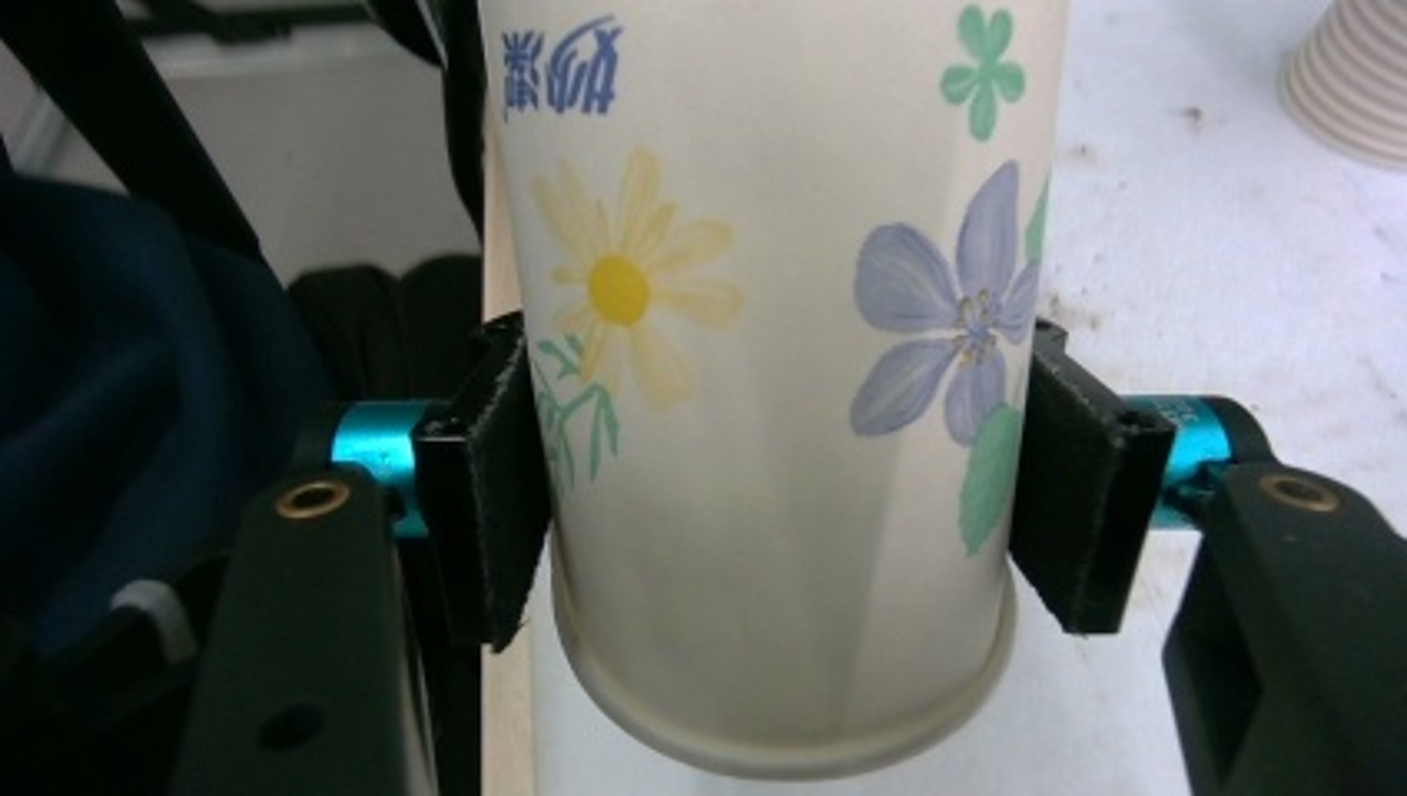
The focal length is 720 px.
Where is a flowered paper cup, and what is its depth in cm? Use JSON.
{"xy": [778, 157], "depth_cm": 6.7}
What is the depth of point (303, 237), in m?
1.071
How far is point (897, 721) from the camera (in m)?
0.088
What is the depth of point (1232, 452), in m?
0.083
